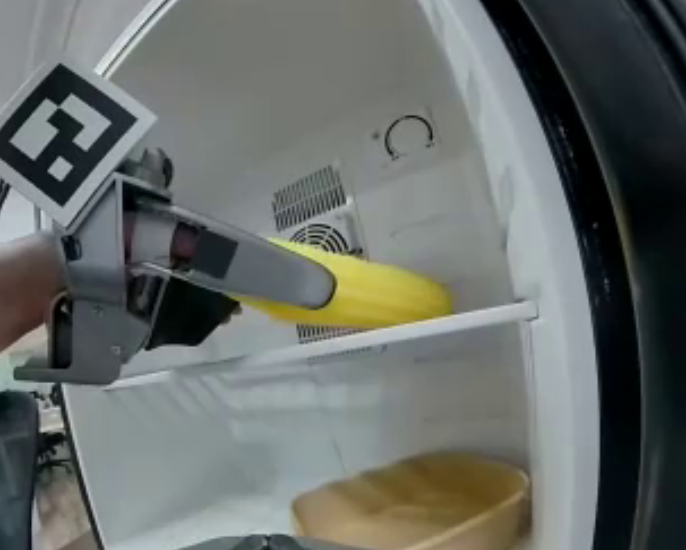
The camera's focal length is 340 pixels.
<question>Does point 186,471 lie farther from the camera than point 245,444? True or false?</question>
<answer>False.</answer>
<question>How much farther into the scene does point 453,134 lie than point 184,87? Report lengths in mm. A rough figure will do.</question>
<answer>About 45 mm.</answer>
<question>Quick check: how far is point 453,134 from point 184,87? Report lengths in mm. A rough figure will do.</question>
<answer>About 243 mm.</answer>
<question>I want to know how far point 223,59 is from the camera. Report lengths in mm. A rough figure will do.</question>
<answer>About 263 mm.</answer>
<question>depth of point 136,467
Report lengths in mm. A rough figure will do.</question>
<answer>About 287 mm.</answer>
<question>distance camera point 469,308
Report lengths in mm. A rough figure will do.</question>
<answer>About 303 mm.</answer>
